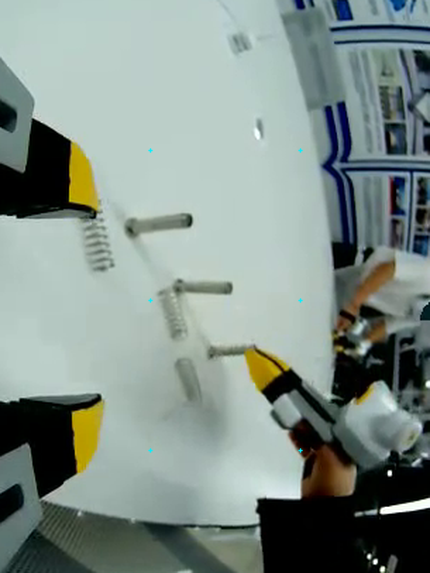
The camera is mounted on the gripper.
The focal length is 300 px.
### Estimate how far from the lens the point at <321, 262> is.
109.3 cm

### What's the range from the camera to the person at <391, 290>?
128.4 cm

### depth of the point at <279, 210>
59.4 cm

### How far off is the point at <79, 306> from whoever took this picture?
19.9 cm

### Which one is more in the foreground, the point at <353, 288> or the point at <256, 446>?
The point at <256, 446>

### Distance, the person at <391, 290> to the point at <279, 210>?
101.7 cm

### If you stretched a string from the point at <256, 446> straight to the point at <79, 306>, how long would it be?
47.4 cm

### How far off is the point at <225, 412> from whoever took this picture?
39.9 cm

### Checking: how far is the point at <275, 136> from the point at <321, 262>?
63.3 cm

